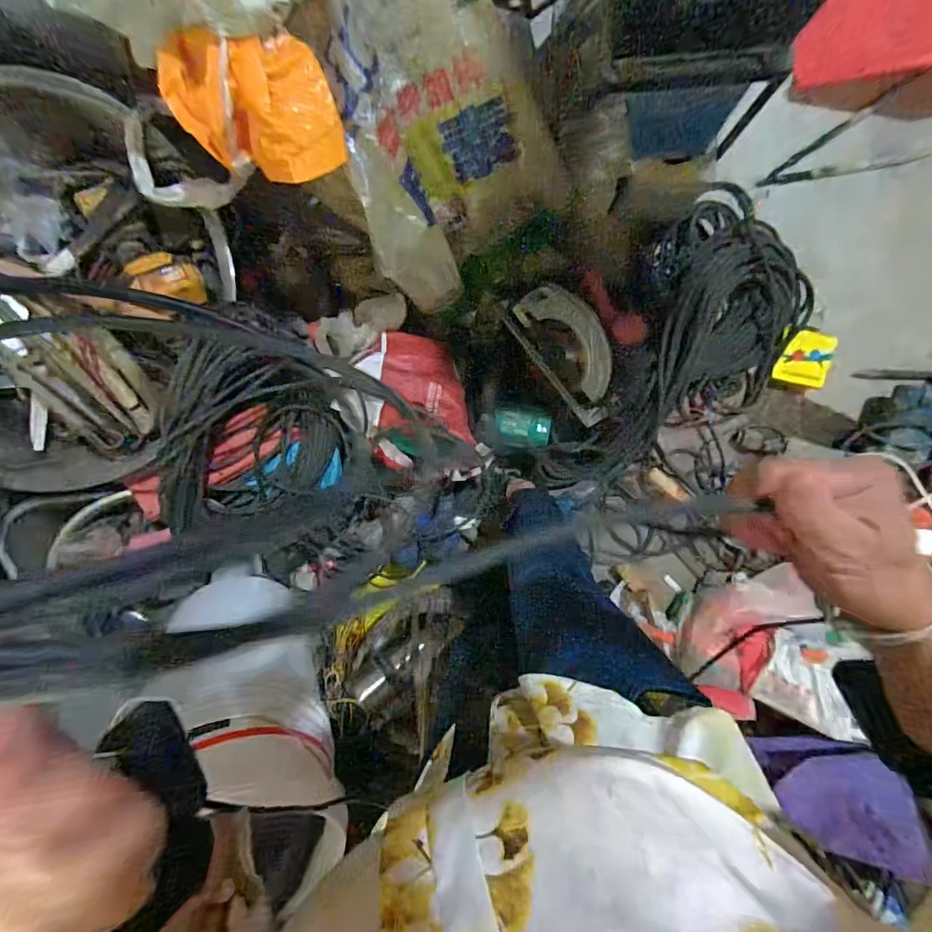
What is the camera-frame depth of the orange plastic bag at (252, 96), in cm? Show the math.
Edges: (162, 100), (335, 101)
Real span parallel to the image plane ~ 21.5 cm
Span in the image = sqrt((335 - 162)**2 + (101 - 100)**2) = 173 px
Focal length ~ 470 px
Depth = focal length * real span / span in the image = 470 * 21.5 / 173 = 58.4 cm
